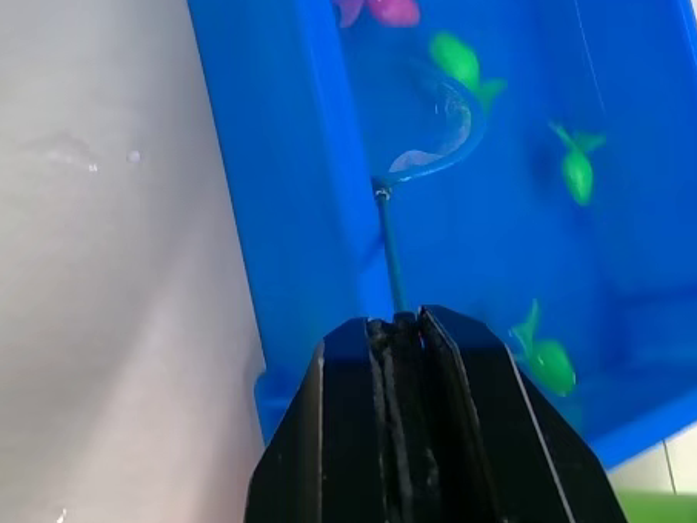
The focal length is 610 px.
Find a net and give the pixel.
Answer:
(425,137)

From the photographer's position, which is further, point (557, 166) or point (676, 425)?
point (557, 166)

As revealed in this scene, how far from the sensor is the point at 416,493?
0.203 feet

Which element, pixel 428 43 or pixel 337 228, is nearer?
pixel 337 228

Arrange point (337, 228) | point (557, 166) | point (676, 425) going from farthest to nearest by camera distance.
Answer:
1. point (557, 166)
2. point (676, 425)
3. point (337, 228)

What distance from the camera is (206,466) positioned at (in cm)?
19.3

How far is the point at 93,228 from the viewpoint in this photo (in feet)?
0.623

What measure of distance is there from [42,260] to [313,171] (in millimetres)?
87

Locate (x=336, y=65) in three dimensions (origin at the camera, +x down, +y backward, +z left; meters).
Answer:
(-0.049, -0.155, 0.003)

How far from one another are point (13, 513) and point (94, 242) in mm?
81

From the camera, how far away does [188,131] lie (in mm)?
213

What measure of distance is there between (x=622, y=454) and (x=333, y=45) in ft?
0.503

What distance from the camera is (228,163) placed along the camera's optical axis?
0.701 feet

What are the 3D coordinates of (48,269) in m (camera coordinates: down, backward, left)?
(0.003, -0.181, 0.089)

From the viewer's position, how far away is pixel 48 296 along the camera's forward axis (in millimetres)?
179

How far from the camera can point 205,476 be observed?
19.2 centimetres

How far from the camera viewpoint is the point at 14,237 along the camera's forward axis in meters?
0.178

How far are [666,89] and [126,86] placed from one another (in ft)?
0.726
